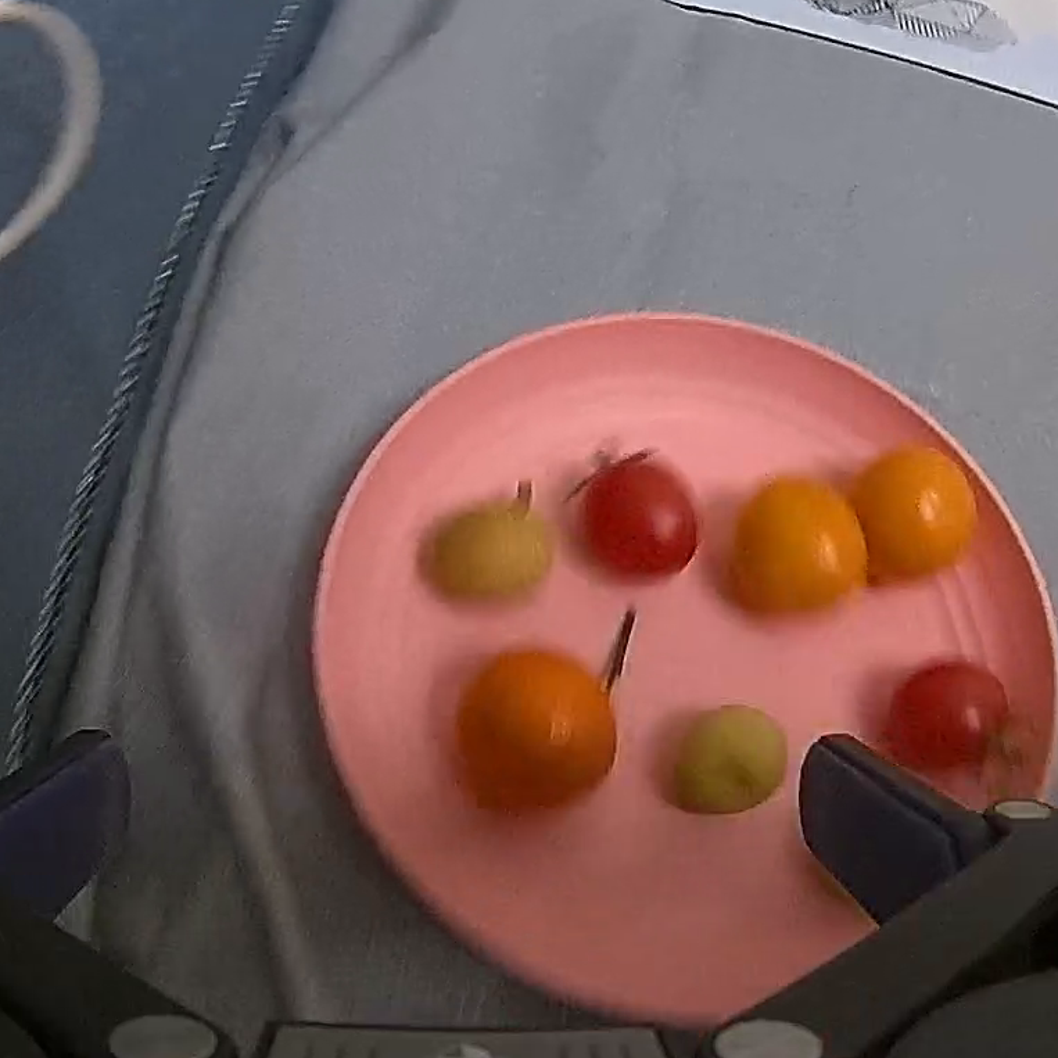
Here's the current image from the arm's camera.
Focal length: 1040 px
1. How about the orange fruit located at (534, 727), does it exceed 80 mm across? Yes or no?
no
2. How far from the camera would you say the pink plate located at (619, 902) is? Reply in plain English.
The pink plate located at (619, 902) is at a depth of 230 mm.
